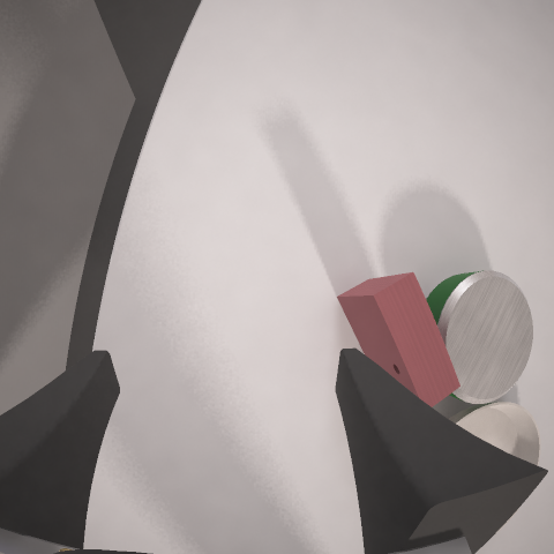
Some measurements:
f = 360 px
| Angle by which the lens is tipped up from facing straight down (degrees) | 8 |
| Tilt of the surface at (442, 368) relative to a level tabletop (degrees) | 0 |
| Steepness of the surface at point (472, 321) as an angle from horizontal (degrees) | 0 |
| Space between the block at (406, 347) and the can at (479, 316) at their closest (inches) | 0.2 |
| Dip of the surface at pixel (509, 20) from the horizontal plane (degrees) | 0 |
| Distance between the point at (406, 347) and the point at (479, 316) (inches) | 2.7 |
